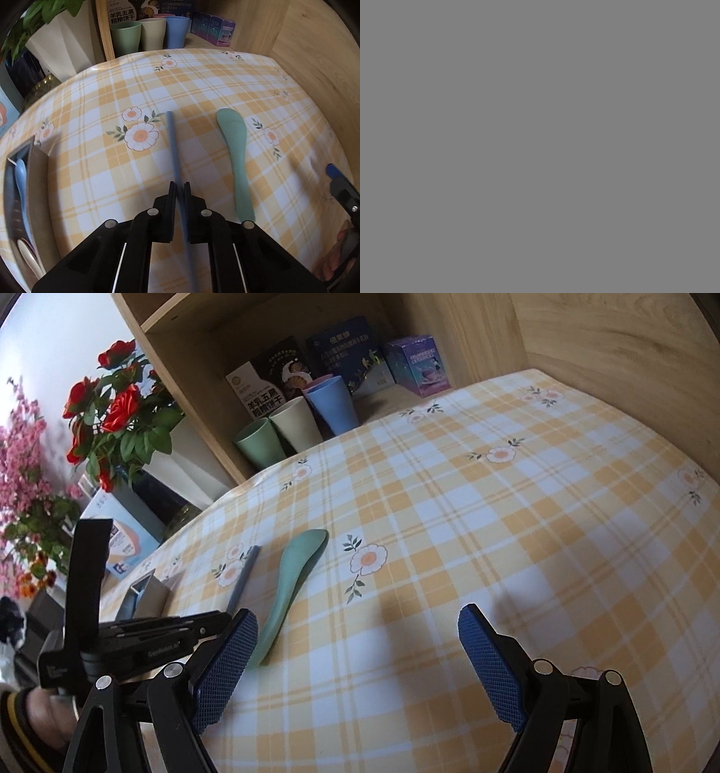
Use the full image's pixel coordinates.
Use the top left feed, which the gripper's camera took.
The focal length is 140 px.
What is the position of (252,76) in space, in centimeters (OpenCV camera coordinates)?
(16.5, -16.4, 24.7)

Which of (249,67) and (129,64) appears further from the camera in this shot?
(249,67)

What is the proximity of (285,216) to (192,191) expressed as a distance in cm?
12.1

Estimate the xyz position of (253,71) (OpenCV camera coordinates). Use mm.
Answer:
(182, -191, 263)

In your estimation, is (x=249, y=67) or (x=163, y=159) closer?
(x=163, y=159)

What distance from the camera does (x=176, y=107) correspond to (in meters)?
0.178

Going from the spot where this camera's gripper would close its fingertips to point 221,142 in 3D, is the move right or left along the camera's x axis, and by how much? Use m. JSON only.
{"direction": "right", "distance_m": 0.050}

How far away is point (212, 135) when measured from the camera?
0.526 ft

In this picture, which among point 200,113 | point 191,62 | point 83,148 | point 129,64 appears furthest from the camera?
point 191,62

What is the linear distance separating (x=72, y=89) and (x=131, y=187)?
226 millimetres

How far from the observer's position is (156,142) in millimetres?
151

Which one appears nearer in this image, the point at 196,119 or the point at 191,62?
the point at 196,119

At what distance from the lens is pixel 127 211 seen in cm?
11.5

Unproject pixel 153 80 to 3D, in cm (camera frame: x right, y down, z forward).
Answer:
(-4.2, -11.3, 20.4)

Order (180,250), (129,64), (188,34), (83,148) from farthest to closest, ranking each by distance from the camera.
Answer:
(188,34), (129,64), (83,148), (180,250)

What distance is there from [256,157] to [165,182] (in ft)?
0.362

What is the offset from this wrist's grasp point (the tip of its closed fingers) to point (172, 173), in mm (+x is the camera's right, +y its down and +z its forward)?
(-7, -12, 5)

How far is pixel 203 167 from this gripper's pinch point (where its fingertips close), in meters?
0.032

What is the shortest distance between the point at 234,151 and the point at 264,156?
47 millimetres

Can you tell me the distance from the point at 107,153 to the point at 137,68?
169 mm

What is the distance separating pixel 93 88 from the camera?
0.619 feet

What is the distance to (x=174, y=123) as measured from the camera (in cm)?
16.4

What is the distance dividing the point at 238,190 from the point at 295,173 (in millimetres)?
102

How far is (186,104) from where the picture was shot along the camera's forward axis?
0.594 ft

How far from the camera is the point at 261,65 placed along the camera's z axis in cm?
29.4

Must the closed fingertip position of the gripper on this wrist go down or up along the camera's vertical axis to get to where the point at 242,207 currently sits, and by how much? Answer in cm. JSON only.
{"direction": "down", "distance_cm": 2.3}

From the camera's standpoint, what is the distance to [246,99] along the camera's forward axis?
200 mm
